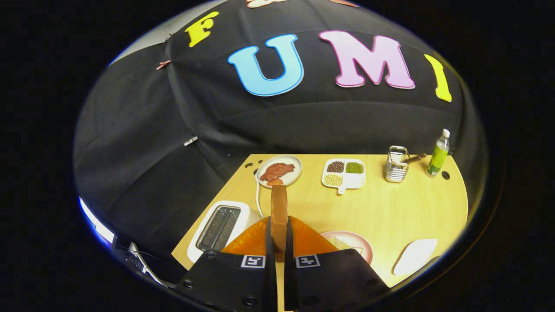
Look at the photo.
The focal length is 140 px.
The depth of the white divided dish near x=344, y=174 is 0.475 m.
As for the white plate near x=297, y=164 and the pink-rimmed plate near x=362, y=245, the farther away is the white plate.
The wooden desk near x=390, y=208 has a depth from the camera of 0.312 m.
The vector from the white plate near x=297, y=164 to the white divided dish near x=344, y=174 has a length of 0.218 m.
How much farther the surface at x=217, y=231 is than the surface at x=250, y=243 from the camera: 0.161 m.
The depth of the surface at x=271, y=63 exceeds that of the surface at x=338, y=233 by 0.169 m.
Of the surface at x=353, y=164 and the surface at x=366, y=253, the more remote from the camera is the surface at x=353, y=164.
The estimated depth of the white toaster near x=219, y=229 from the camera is 0.252 m.
